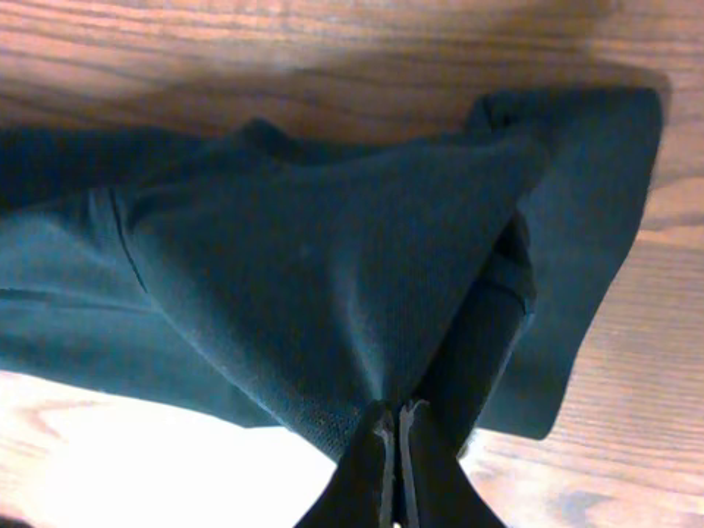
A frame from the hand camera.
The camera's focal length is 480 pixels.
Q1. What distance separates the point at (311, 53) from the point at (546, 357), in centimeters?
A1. about 20 centimeters

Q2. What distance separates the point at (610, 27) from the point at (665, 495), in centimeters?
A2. about 28 centimeters

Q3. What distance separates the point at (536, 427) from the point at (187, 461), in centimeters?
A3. about 27 centimeters

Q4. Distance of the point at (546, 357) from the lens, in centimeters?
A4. about 26 centimeters

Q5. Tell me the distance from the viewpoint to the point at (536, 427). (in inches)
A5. about 11 inches

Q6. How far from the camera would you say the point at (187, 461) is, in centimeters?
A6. about 39 centimeters

